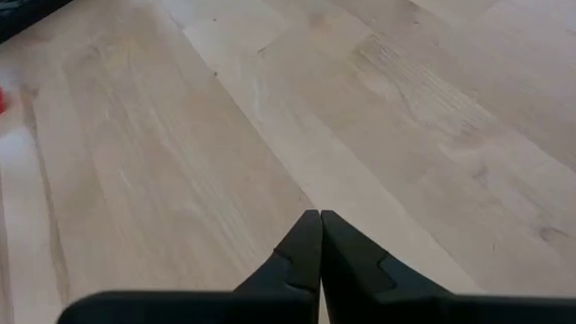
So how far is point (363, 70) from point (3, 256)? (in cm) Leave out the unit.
34.8
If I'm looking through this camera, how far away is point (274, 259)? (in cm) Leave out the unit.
7.0
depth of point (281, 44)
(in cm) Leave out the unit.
32.3
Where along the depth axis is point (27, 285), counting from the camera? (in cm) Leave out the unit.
26.1
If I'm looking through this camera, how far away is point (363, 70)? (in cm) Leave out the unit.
28.2
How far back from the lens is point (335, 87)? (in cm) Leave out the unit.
28.0
